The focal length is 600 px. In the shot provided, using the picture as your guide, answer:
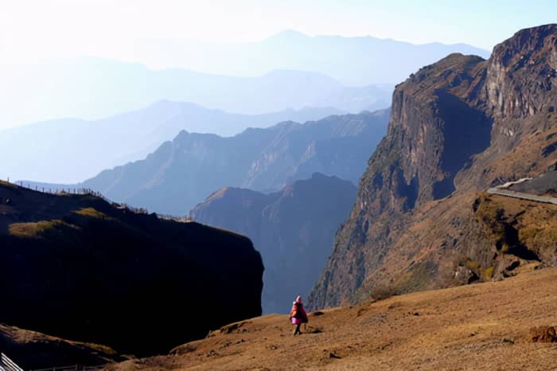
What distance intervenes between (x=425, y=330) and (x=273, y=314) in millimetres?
24466

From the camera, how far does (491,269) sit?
4941 centimetres

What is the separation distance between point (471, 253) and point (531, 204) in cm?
734

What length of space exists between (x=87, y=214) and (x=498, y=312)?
4396cm

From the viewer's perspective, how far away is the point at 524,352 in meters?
18.5

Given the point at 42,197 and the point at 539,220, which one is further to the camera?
the point at 42,197

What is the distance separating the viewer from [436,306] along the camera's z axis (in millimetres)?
30844

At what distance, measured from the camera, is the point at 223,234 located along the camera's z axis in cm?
7950

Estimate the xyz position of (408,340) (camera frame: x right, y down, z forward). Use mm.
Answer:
(5232, 6225, 24328)

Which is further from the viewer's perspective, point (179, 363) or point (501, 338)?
point (179, 363)

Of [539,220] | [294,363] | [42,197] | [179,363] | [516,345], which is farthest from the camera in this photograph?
[42,197]

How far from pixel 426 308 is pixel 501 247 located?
2259 cm

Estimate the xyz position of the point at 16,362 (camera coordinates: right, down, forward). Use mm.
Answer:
(-12367, 8351, 28531)

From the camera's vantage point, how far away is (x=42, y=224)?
171 ft

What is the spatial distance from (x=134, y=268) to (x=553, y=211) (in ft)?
122

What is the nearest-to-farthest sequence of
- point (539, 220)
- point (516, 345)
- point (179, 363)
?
point (516, 345)
point (179, 363)
point (539, 220)

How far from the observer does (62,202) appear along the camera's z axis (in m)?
62.4

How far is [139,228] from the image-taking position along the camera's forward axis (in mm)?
66812

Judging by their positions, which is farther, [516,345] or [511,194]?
[511,194]

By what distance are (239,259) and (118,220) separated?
722 inches

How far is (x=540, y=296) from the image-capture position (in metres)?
26.8

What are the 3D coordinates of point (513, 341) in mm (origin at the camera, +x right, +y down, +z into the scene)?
(7817, 5172, 20109)

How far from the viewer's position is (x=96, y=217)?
59.1m
